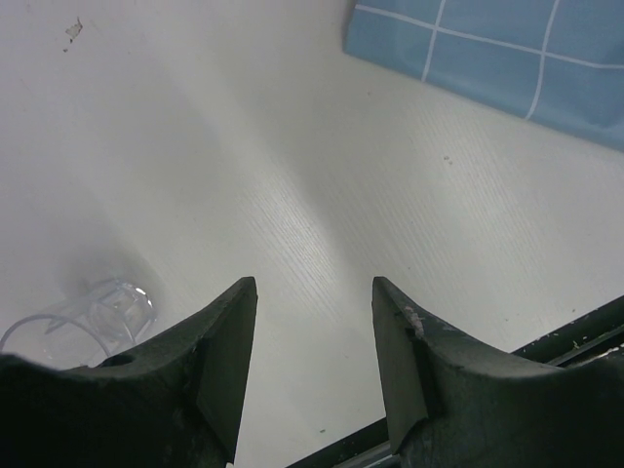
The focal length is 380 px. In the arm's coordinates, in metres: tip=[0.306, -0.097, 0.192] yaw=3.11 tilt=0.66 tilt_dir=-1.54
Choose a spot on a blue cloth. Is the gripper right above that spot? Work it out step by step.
Blue cloth: pixel (542, 60)
Where the gripper would land: (324, 209)
Offset right in the picture ≈ 0.166 m
Offset up in the picture ≈ 0.115 m
Picture right, in the arm's axes = (cos(yaw), sin(yaw)) = (cos(3.11), sin(3.11)) = (-1.000, 0.032)
Picture up, in the arm's axes = (-sin(yaw), cos(yaw)) = (-0.032, -1.000)
Move = offset right · picture right + offset up · picture up = 0.166 · (-1.000, 0.032) + 0.115 · (-0.032, -1.000) = (-0.170, -0.110) m
Goal = tip + move = (0.306, -0.097) + (-0.170, -0.110) = (0.136, -0.207) m
Length of the move = √((-0.170)² + (-0.110)²) = 0.202 m
Lined up (within 0.02 m)? 0.202 ≥ 0.02, so no
